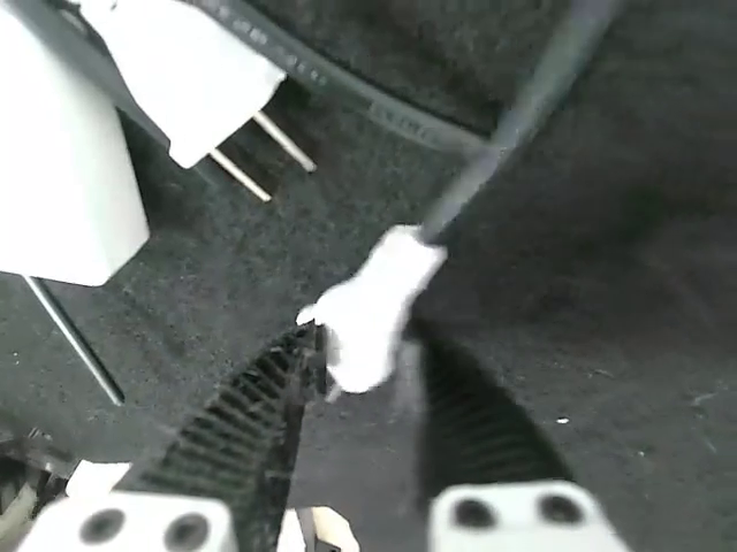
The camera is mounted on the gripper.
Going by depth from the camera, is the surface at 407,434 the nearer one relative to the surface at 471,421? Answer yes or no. no
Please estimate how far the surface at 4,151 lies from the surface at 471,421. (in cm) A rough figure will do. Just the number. 10
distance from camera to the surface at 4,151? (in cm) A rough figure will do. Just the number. 10
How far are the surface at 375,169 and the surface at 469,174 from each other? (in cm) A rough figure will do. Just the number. 2
